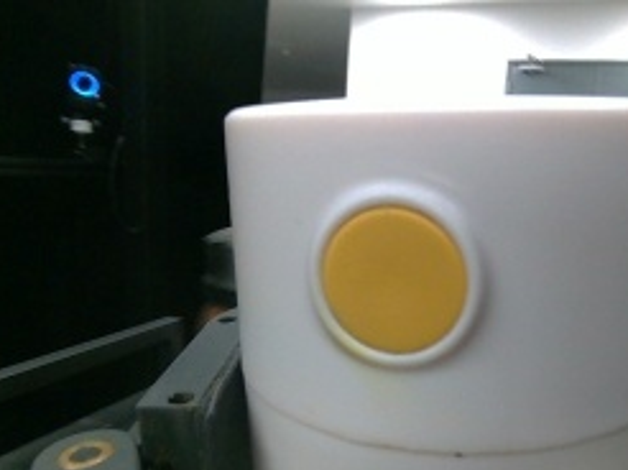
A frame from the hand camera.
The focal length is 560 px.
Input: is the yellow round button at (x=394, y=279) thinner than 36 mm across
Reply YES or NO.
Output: YES
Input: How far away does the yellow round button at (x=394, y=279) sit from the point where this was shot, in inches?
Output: 2 in
